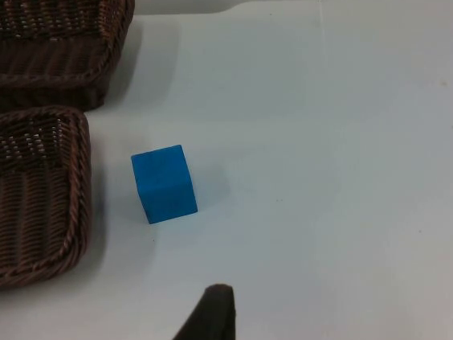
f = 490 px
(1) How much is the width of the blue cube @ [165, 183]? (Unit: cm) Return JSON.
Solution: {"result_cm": 4.8}
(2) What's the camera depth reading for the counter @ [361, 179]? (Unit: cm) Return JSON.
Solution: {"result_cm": 50.1}
